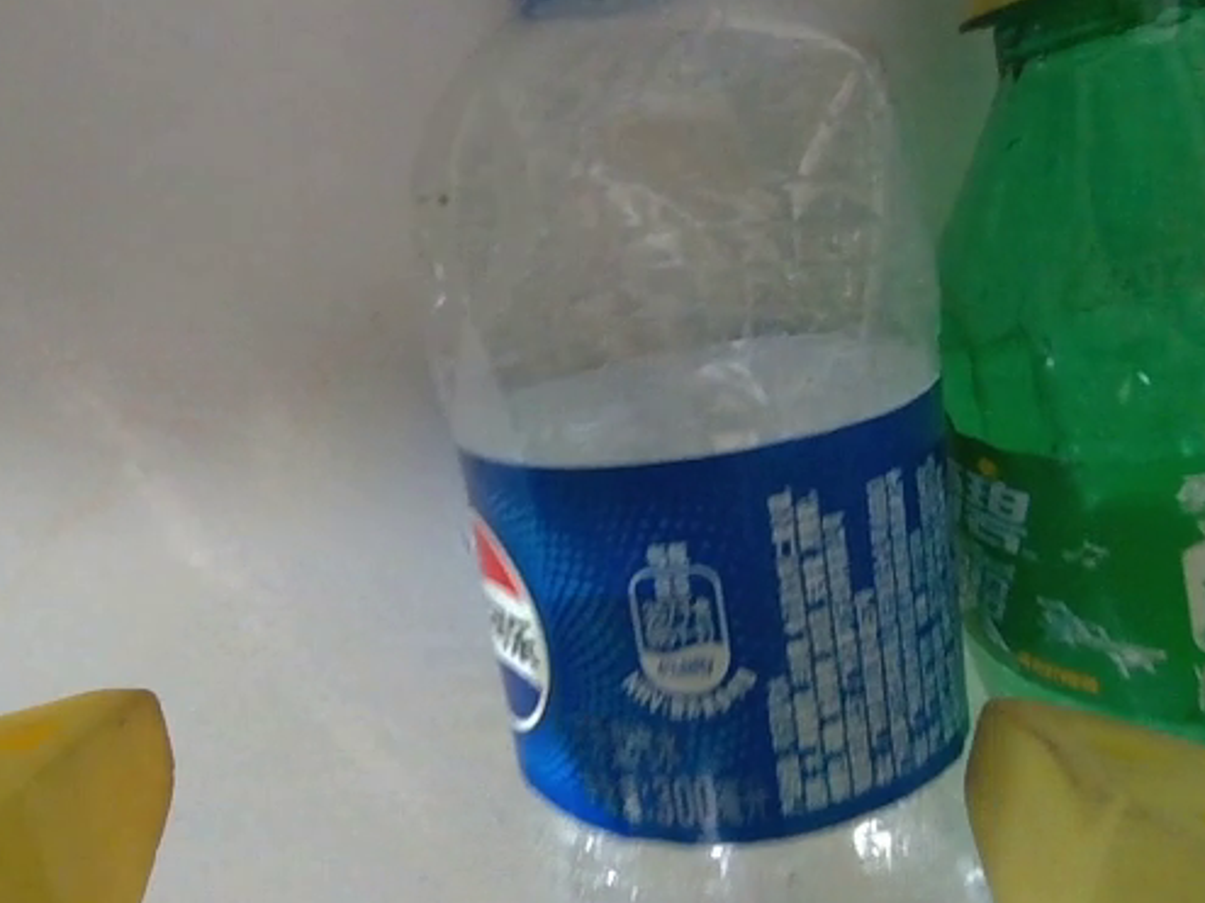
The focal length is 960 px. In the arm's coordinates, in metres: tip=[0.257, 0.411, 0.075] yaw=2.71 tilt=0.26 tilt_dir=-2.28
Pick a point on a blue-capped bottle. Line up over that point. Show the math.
Blue-capped bottle: pixel (687, 522)
Going straight down, the gripper lands at: (571, 724)
Gap right in the image ≈ 0.010 m
Gap up in the image ≈ 0.023 m
Image right, in the arm's axes = (cos(yaw), sin(yaw)) = (cos(2.71), sin(2.71)) = (-0.908, 0.418)
Image up, in the arm's axes = (-sin(yaw), cos(yaw)) = (-0.418, -0.908)
Move = gap right * image right + gap up * image up = 0.010 * (-0.908, 0.418) + 0.023 * (-0.418, -0.908) = (-0.019, -0.017) m
Target = tip + move = (0.257, 0.411) + (-0.019, -0.017) = (0.238, 0.394) m
Length of the move = sqrt((-0.019)^2 + (-0.017)^2) = 0.025 m
Lined up before the move (within 0.02 m)? 0.025 >= 0.02, so no
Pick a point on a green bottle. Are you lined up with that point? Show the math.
Green bottle: pixel (1128, 400)
Going straight down, the gripper lands at: (571, 724)
Gap right in the image ≈ 0.055 m
Gap up in the image ≈ 0.033 m
Image right, in the arm's axes = (cos(yaw), sin(yaw)) = (cos(2.71), sin(2.71)) = (-0.908, 0.418)
Image up, in the arm's axes = (-sin(yaw), cos(yaw)) = (-0.418, -0.908)
Move = gap right * image right + gap up * image up = 0.055 * (-0.908, 0.418) + 0.033 * (-0.418, -0.908) = (-0.064, -0.007) m
Target = tip + move = (0.257, 0.411) + (-0.064, -0.007) = (0.193, 0.404) m
Length of the move = sqrt((-0.064)^2 + (-0.007)^2) = 0.064 m
Lined up (within 0.02 m)? 0.064 >= 0.02, so no
